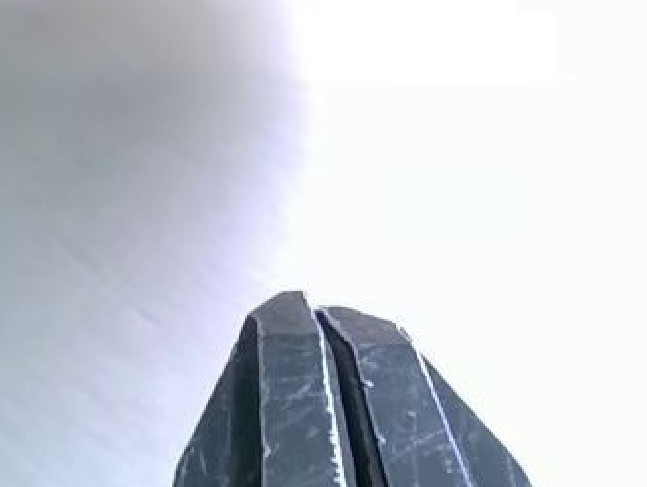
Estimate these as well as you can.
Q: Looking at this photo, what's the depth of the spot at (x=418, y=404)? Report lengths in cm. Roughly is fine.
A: Approximately 7 cm.
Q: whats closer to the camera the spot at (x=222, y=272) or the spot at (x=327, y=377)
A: The spot at (x=327, y=377) is closer to the camera.
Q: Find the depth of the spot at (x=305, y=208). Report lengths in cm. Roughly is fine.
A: Close to 16 cm.
